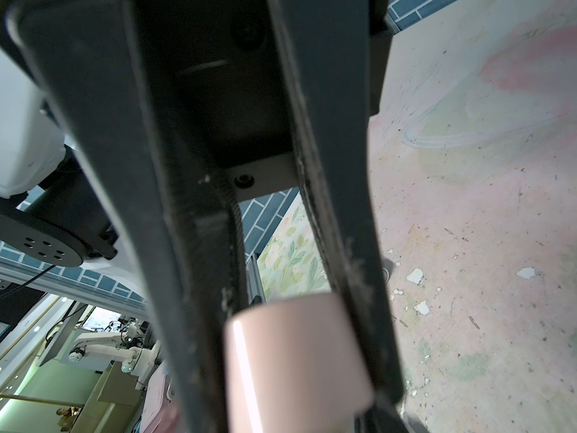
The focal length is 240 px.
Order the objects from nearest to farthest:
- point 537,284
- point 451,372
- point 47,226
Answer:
1. point 537,284
2. point 451,372
3. point 47,226

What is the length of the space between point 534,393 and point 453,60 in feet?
1.470

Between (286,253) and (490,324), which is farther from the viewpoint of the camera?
(286,253)

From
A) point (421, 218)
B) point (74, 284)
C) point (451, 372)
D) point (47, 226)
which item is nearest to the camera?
point (451, 372)

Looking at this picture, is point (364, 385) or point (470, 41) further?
point (470, 41)

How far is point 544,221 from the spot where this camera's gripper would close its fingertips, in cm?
23.8

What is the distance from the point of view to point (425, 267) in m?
0.263

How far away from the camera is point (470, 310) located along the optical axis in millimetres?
205

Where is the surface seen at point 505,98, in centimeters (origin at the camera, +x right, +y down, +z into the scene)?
(26.3, -13.4, 27.6)

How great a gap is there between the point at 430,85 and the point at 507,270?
13.55 inches

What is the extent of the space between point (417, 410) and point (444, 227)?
17.7cm

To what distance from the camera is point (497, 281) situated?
0.198 meters

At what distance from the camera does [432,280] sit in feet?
0.816

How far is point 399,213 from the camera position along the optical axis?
0.337 m

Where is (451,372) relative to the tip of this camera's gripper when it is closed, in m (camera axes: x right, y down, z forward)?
(0.135, 0.074, 0.104)

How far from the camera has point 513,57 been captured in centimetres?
29.4

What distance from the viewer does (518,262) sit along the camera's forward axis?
0.628 ft

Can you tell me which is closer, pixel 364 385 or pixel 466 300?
pixel 364 385

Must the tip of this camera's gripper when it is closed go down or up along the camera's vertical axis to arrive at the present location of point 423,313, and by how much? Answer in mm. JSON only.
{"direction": "down", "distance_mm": 42}

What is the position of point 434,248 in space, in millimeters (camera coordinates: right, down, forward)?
(169, 34, 264)

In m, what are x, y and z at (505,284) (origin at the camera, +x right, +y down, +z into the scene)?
(0.188, 0.055, 0.191)

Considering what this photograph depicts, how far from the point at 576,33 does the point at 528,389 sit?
0.343 metres

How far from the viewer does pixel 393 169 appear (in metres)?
0.394

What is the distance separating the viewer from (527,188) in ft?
0.693

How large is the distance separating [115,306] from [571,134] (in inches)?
38.30

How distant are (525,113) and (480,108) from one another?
6.0cm

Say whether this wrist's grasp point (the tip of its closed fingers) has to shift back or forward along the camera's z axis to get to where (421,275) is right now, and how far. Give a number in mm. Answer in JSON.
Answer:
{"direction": "forward", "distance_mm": 171}
